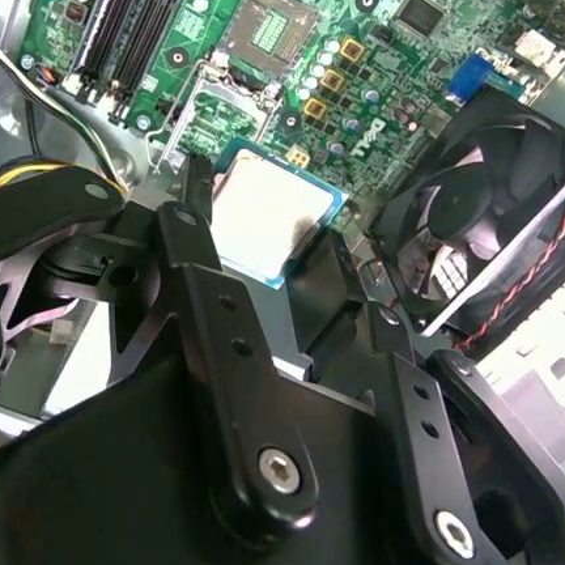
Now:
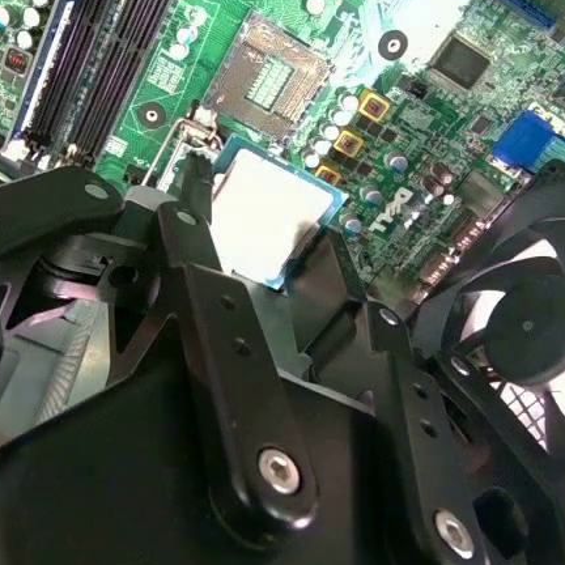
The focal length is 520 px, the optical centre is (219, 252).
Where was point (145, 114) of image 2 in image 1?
[173, 56]
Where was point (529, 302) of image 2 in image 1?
[457, 183]
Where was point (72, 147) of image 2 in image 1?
[115, 82]
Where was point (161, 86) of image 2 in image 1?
[185, 34]
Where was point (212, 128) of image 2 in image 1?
[225, 68]
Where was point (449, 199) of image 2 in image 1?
[413, 126]
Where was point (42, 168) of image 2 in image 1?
[90, 100]
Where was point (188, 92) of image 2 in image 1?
[207, 38]
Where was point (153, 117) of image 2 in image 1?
[179, 58]
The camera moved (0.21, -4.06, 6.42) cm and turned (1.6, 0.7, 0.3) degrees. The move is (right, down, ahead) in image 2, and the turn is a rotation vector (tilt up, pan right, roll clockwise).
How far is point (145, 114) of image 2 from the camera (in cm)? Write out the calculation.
Same point in image 1: (173, 56)
Lens distortion: small
Without the rotation = (173, 56) rotated by (-1.6, -0.7, -0.3) degrees = (166, 72)
Shift in y = 72 - 114 = -42 px
Pixels from centre = 72 - 252 = -180 px
Depth = (focal length · move down - pixels from centre · move ahead) / shift = (520 · (-4.06) - (-180) · 6.42) / (-42) = (-2111.2 - (-1155.6)) / (-42) = -955.6 / (-42) = 22.8 cm
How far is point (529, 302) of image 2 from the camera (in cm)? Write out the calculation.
Same point in image 1: (457, 183)
Lens distortion: small
Without the rotation = (457, 183) rotated by (-1.6, -0.7, -0.3) degrees = (448, 197)
Shift in y = 197 - 302 = -105 px
Pixels from centre = 197 - 252 = -55 px
Depth = (focal length · move down - pixels from centre · move ahead) / shift = (520 · (-4.06) - (-55) · 6.42) / (-105) = (-2111.2 - (-353.1)) / (-105) = -1758.1 / (-105) = 16.7 cm
